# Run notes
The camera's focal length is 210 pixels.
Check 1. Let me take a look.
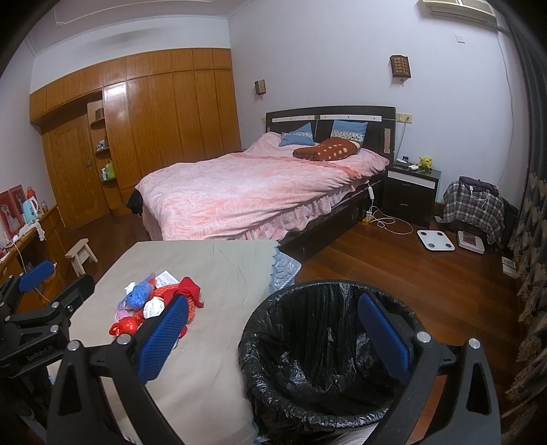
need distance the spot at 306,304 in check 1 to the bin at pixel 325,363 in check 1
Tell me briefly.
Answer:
About 15.2 cm, straight-line.
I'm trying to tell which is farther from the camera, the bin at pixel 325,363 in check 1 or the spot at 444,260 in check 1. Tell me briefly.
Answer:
It's the spot at 444,260 in check 1.
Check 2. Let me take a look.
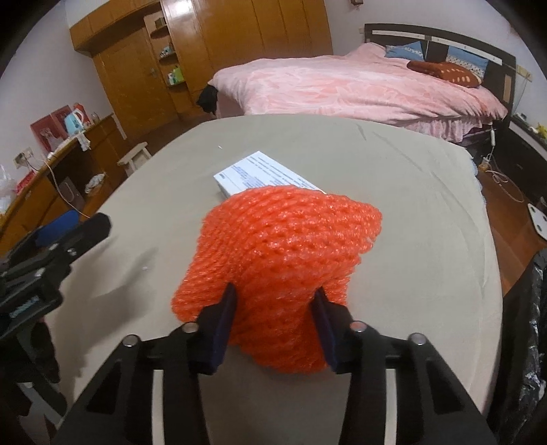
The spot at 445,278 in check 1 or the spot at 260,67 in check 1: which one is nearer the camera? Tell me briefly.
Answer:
The spot at 445,278 in check 1.
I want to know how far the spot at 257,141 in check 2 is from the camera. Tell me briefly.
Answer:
Around 29.6 cm.
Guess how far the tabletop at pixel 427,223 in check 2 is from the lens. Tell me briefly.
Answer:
It's roughly 14.7 cm from the lens.
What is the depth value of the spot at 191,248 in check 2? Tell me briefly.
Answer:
Its depth is about 18.0 cm.
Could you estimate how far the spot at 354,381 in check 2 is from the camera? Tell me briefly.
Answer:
Estimated at 5.1 cm.
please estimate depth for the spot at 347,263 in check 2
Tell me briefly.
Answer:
Roughly 10.3 cm.
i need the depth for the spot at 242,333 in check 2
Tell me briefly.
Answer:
The spot at 242,333 in check 2 sits about 10.2 cm away.
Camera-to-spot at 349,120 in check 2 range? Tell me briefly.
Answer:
Roughly 29.9 cm from the viewpoint.
